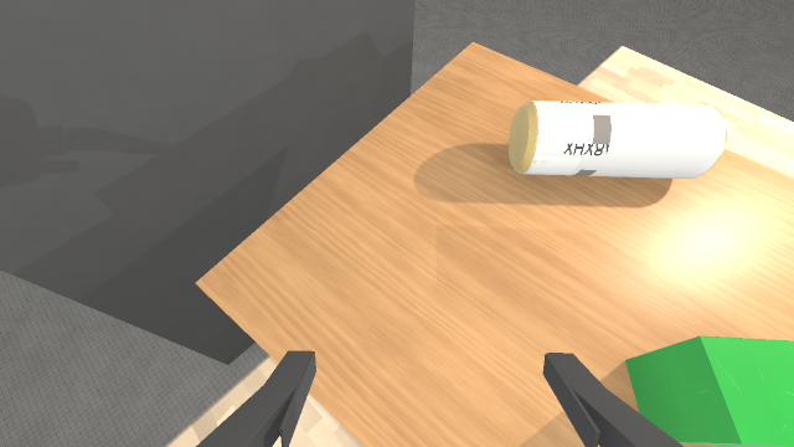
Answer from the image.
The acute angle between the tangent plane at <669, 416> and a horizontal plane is 90°.
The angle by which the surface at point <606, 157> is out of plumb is 19°.
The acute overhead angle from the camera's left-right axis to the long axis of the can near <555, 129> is 2°.
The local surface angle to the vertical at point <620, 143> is 41°.
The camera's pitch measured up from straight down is 31°.
